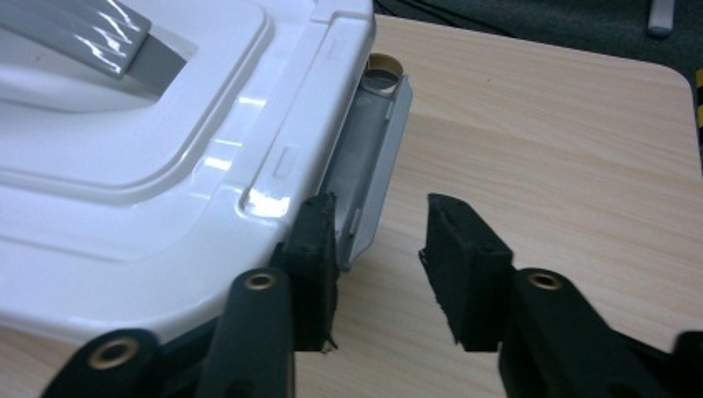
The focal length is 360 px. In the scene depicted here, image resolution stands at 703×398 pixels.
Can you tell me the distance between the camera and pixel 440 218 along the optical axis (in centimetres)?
9.0

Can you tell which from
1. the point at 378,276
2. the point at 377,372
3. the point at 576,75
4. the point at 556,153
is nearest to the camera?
the point at 377,372

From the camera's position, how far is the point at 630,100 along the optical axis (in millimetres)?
286

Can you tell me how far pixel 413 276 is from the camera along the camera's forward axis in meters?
0.220

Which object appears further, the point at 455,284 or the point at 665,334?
the point at 665,334

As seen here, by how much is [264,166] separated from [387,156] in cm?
6.1

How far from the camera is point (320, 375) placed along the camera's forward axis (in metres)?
0.195

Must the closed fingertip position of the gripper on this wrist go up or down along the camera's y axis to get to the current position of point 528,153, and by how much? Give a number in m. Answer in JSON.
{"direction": "up", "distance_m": 0.043}

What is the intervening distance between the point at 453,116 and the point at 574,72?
12.0 centimetres

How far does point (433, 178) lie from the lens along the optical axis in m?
0.257

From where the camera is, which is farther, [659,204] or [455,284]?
[659,204]

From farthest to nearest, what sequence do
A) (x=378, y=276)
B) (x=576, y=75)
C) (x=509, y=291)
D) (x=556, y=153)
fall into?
(x=576, y=75) > (x=556, y=153) > (x=378, y=276) > (x=509, y=291)

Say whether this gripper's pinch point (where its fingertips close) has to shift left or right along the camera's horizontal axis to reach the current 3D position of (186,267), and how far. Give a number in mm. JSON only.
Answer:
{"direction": "left", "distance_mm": 49}

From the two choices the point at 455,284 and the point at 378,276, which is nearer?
the point at 455,284

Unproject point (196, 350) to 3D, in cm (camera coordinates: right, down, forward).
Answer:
(-2.7, 2.7, 6.4)

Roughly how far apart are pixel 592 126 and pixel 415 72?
14.7 centimetres

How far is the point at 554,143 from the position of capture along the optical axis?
267 mm

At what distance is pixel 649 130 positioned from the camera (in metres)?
0.270

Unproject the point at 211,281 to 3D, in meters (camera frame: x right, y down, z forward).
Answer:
(-0.033, 0.019, 0.085)

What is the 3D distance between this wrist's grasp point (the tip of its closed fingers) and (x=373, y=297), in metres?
0.114

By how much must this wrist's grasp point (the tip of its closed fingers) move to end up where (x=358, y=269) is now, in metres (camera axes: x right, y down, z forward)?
(-0.003, 0.035, 0.112)

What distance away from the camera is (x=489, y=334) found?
3.04 inches

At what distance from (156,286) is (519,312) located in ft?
0.258

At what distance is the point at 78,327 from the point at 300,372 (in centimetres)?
13.9

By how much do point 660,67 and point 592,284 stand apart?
22.2 cm

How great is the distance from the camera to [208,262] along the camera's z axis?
88 mm

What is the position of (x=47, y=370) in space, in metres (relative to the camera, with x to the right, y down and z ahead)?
(-0.172, 0.097, 0.203)
